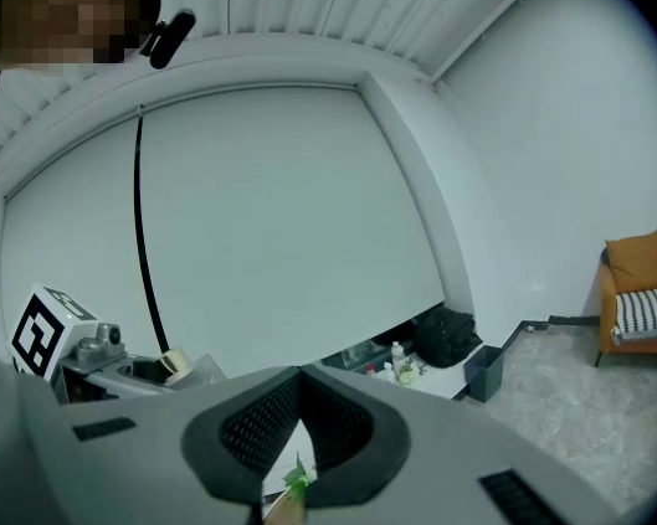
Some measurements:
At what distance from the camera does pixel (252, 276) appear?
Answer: approx. 86 centimeters
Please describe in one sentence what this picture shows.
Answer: The picture shows a wide-angle view of a white-walled room from behind a grey gripper with black jaws, with large pale window blinds, a black-and-white marker cube at the left, a dark bin and black bag near the wall, and part of an orange-brown chair at the right.
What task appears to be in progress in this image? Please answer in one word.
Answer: Grasping
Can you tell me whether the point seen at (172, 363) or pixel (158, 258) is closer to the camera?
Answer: the point seen at (172, 363)
